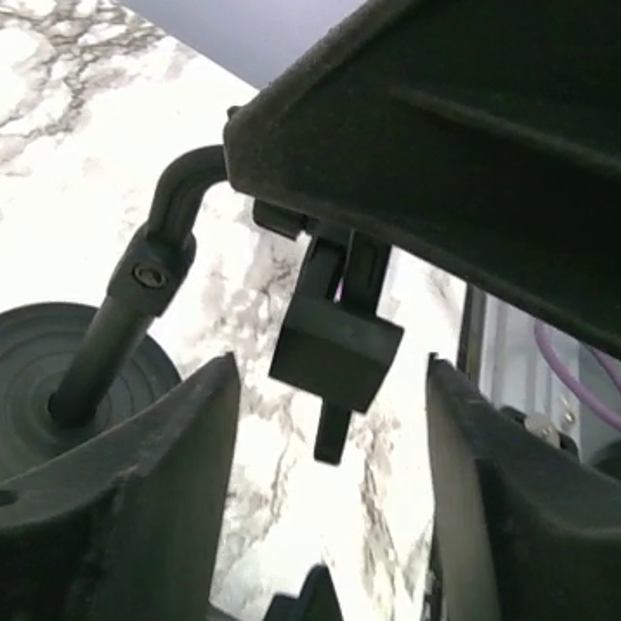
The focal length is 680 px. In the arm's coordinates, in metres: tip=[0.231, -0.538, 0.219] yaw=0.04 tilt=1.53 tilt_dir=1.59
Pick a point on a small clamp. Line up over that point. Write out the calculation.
Small clamp: pixel (340, 361)
Where the gripper would land: (331, 376)
Error right in the picture ≈ -0.003 m
Error up in the picture ≈ -0.004 m
Picture right, in the arm's axes = (cos(yaw), sin(yaw)) = (cos(0.04), sin(0.04)) = (0.999, 0.040)
Picture up, in the arm's axes = (-sin(yaw), cos(yaw)) = (-0.040, 0.999)
Move = error right * picture right + error up * picture up = -0.003 * (0.999, 0.040) + (-0.004) * (-0.040, 0.999) = (-0.003, -0.004) m
Goal = tip + move = (0.231, -0.538) + (-0.003, -0.004) = (0.228, -0.542) m
Length of the move = sqrt((-0.003)^2 + (-0.004)^2) = 0.005 m
Lined up before moving (within 0.02 m)? 0.005 < 0.02, so yes
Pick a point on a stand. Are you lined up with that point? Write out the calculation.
Stand: pixel (132, 309)
Where the gripper would land: (331, 376)
Error right in the picture ≈ -0.034 m
Error up in the picture ≈ 0.046 m
Picture right, in the arm's axes = (cos(yaw), sin(yaw)) = (cos(0.04), sin(0.04)) = (0.999, 0.040)
Picture up, in the arm's axes = (-sin(yaw), cos(yaw)) = (-0.040, 0.999)
Move = error right * picture right + error up * picture up = -0.034 * (0.999, 0.040) + 0.046 * (-0.040, 0.999) = (-0.036, 0.045) m
Goal = tip + move = (0.231, -0.538) + (-0.036, 0.045) = (0.195, -0.493) m
Length of the move = sqrt((-0.036)^2 + 0.045^2) = 0.058 m
Lined up (within 0.02 m)? 0.058 >= 0.02, so no
